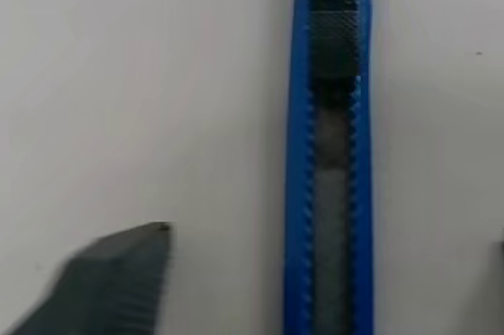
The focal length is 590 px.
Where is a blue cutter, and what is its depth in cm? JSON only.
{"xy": [328, 250], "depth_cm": 9.7}
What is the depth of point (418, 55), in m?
0.12
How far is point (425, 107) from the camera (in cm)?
11.6
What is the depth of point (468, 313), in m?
0.10
